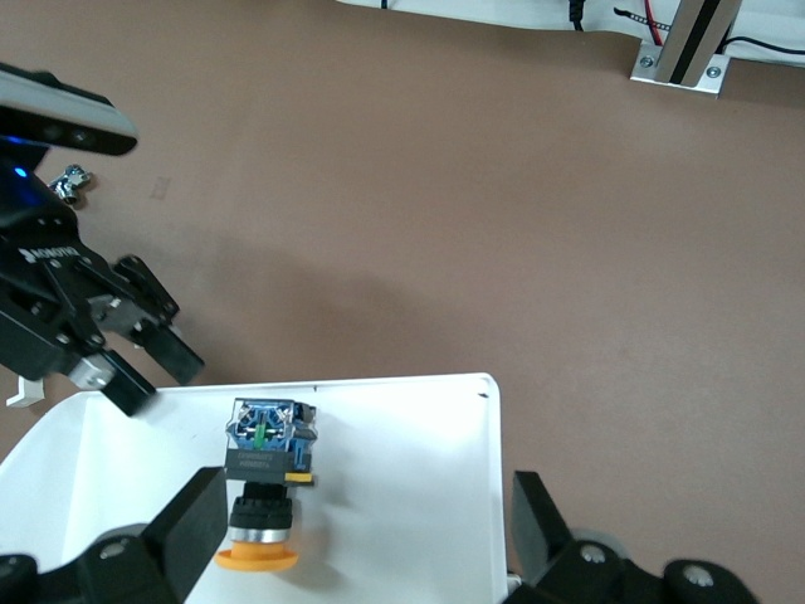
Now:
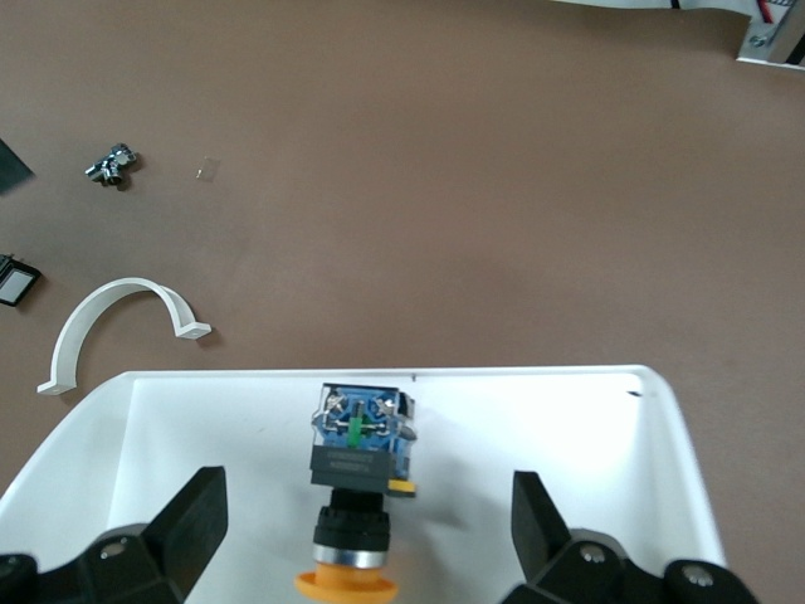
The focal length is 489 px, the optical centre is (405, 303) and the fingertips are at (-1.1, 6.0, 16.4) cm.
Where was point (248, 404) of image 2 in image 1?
[181, 418]
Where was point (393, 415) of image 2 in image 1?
[288, 422]
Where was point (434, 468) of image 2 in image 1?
[332, 461]
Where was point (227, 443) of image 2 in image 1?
[166, 448]
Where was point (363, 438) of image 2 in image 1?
[266, 441]
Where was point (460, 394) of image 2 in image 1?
[349, 403]
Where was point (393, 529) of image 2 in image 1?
[295, 511]
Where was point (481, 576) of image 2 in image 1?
[366, 549]
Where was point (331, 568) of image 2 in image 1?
[242, 544]
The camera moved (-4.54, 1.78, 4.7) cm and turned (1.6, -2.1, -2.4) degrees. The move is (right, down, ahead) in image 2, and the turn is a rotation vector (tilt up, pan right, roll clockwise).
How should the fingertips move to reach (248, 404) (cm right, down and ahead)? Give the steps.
Same point in image 1: (181, 418)
Lens distortion: small
With the camera's turn undone = (181, 418) rotated by (-1.6, 2.1, 2.4) degrees = (196, 421)
Shift in x = 196 - 248 = -52 px
Pixels from centre = 196 - 405 = -209 px
Depth = (focal length * move right - pixels from centre * move ahead) / shift = (489 * (-4.54) - (-209) * 4.7) / (-52) = (-2220.06 - (-982.3)) / (-52) = -1237.76 / (-52) = 23.8 cm
Right of the camera = (x - centre x) * depth / focal length = (248 - 405) * 23.8 / 489 = -7.6 cm
Down from the camera = (y - centre y) * depth / focal length = (404 - 303) * 23.8 / 489 = 4.9 cm
Offset = (right, down, depth) - fingertips = (-7.6, 4.9, 23.8) - (-1.1, 6.0, 16.4) = (-6.5, -1.1, 7.4) cm
Between the fingers? no
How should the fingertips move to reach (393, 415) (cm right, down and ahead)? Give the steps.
Same point in image 1: (288, 422)
Lens distortion: small
With the camera's turn undone = (288, 422) rotated by (-1.6, 2.1, 2.4) degrees = (301, 431)
Shift in x = 301 - 393 = -92 px
Pixels from centre = 301 - 405 = -104 px
Depth = (focal length * move right - pixels from centre * move ahead) / shift = (489 * (-4.54) - (-104) * 4.7) / (-92) = (-2220.06 - (-488.8)) / (-92) = -1731.26 / (-92) = 18.8 cm
Right of the camera = (x - centre x) * depth / focal length = (393 - 405) * 18.8 / 489 = -0.5 cm
Down from the camera = (y - centre y) * depth / focal length = (415 - 303) * 18.8 / 489 = 4.3 cm
Offset = (right, down, depth) - fingertips = (-0.5, 4.3, 18.8) - (-1.1, 6.0, 16.4) = (0.6, -1.7, 2.4) cm
Between the fingers? no
